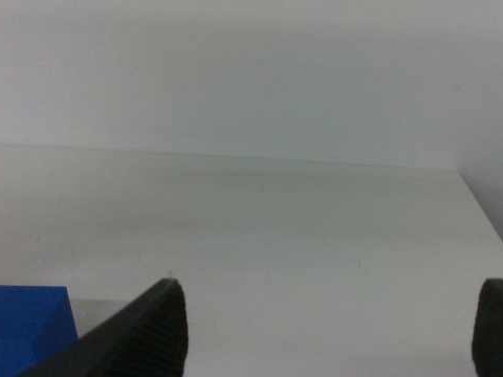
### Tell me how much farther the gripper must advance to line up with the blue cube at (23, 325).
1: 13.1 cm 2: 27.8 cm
1: 13.1 cm

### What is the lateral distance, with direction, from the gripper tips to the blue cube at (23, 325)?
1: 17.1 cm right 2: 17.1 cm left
2: 17.1 cm left

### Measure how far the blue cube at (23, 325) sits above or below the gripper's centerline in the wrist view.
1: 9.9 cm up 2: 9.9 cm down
2: 9.9 cm down

